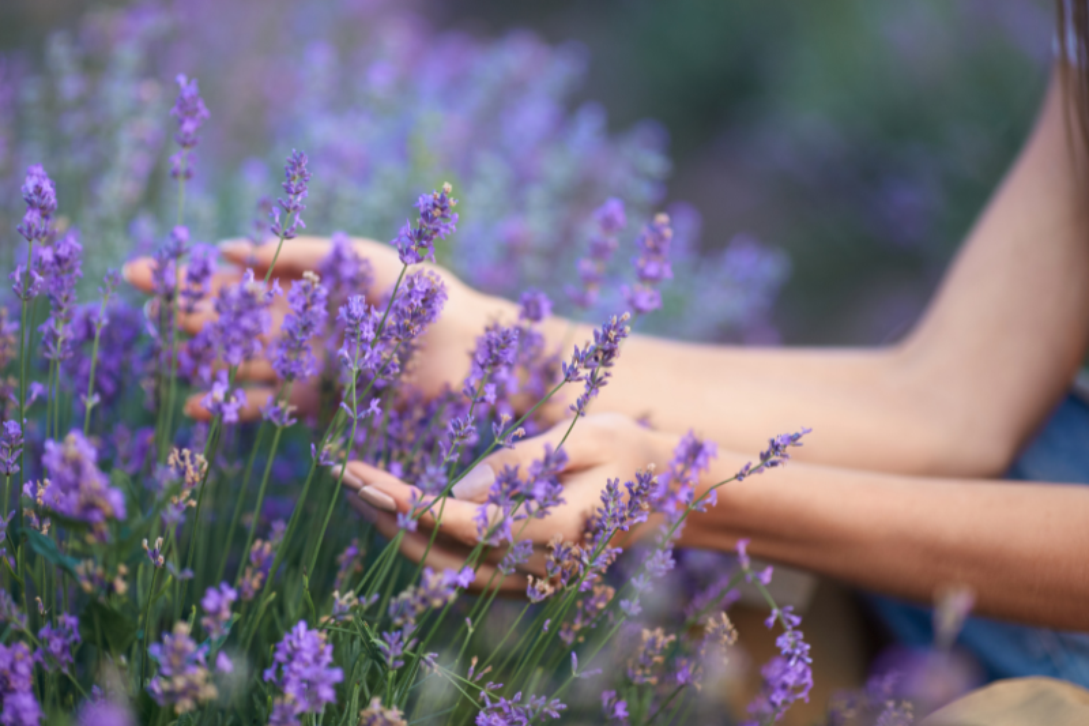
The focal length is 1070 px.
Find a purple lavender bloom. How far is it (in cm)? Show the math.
Location: (60, 293)
Edge pixels: (55, 360), (66, 234)
Apparent size = sqrt((66 - 55)**2 + (360 - 234)**2) = 126 px
Real size ~ 5.3 cm
Depth = focal length * real size / apparent size = 1070 * 5.3 / 126 = 45.0 cm
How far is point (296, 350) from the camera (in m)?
0.451
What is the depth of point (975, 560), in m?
0.560
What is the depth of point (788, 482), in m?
0.553
